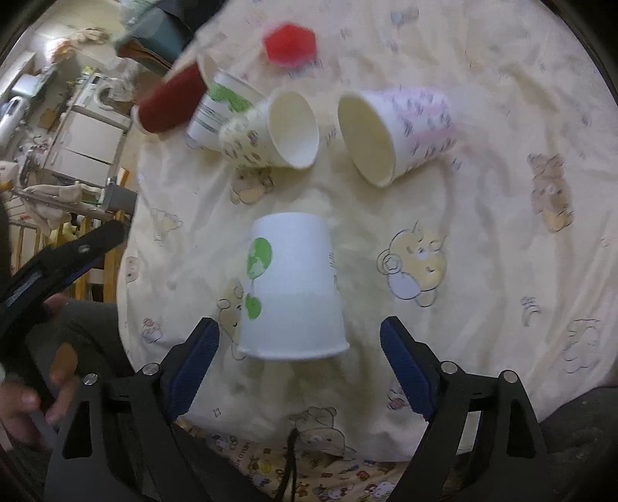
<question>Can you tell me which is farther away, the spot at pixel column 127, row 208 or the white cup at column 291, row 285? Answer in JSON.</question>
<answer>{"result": "spot at pixel column 127, row 208"}</answer>
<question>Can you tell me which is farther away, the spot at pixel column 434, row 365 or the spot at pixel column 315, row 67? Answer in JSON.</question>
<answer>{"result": "spot at pixel column 315, row 67"}</answer>
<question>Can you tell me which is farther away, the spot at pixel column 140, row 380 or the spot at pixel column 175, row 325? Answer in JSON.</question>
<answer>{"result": "spot at pixel column 175, row 325"}</answer>
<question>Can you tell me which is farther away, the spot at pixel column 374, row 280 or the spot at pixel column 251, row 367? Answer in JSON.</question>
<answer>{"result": "spot at pixel column 251, row 367"}</answer>
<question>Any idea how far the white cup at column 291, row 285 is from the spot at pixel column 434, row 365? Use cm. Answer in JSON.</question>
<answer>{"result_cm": 7.9}</answer>
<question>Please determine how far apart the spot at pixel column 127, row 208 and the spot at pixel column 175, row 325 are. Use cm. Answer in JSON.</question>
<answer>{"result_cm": 147.3}</answer>
